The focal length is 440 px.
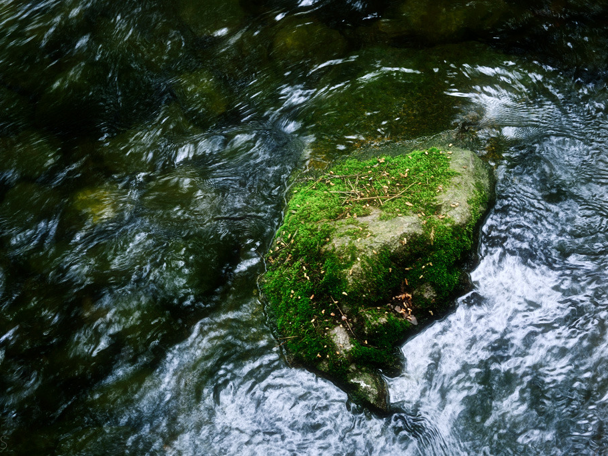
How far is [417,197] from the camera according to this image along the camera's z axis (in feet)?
12.5

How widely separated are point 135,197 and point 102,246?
2.07 ft

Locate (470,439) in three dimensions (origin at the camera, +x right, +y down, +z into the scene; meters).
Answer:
(1.15, 1.46, 3.07)

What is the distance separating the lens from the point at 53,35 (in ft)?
19.3

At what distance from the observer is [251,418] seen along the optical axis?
132 inches

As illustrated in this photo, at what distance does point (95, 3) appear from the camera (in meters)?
6.10

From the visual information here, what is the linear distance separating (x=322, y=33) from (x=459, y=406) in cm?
446

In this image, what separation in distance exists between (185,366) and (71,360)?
1046 millimetres

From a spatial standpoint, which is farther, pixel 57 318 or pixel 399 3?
pixel 399 3

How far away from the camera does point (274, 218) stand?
4252 mm

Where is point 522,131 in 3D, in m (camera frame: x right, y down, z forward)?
(2.21, -0.98, 4.50)

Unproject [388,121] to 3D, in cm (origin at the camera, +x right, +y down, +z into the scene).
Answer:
(88, -110, 464)

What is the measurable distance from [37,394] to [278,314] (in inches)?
84.3

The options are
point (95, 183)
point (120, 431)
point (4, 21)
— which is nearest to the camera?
point (120, 431)

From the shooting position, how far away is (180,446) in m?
3.29

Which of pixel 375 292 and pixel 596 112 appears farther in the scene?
pixel 596 112

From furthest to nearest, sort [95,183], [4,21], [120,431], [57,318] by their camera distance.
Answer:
1. [4,21]
2. [95,183]
3. [57,318]
4. [120,431]

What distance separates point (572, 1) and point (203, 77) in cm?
450

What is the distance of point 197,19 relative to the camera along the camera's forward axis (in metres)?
5.87

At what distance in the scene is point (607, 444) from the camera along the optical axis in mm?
2944

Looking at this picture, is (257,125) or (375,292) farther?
(257,125)

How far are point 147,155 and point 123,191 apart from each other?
547mm

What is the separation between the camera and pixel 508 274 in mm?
3707
